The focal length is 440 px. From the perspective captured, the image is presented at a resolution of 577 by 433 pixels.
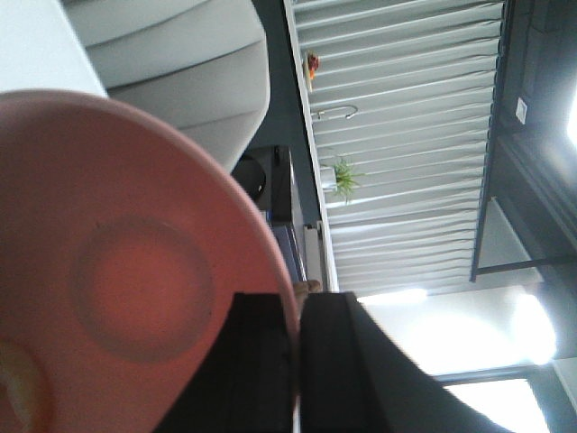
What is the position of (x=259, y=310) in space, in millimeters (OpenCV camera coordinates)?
(-6, 24, 101)

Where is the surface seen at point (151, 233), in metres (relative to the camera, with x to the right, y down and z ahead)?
(-0.049, 0.010, 0.161)

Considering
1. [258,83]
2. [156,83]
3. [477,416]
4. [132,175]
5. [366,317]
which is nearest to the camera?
[477,416]

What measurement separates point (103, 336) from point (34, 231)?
4.6 cm

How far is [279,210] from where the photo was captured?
6.167ft

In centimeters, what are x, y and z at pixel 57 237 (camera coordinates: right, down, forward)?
(-8.2, 1.1, 16.0)

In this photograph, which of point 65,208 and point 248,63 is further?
point 248,63

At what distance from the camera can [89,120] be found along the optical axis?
128 mm

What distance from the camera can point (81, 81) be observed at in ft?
1.642

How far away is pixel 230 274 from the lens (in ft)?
0.504

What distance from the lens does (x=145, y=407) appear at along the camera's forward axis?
0.159 m

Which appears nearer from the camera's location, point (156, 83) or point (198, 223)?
point (198, 223)

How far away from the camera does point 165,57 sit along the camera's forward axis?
0.983 metres

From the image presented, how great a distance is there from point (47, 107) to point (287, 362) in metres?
0.094

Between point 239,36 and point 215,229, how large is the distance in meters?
0.961

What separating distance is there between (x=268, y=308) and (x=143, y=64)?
985mm

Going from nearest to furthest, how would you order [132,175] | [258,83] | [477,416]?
1. [477,416]
2. [132,175]
3. [258,83]

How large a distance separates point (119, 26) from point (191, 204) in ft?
2.836

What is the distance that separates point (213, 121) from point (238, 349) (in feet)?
3.368

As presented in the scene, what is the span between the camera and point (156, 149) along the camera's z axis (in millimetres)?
136

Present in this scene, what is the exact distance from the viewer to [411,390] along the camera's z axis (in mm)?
74

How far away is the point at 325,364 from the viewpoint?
3.40 inches

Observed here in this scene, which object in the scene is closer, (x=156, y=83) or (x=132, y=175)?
(x=132, y=175)
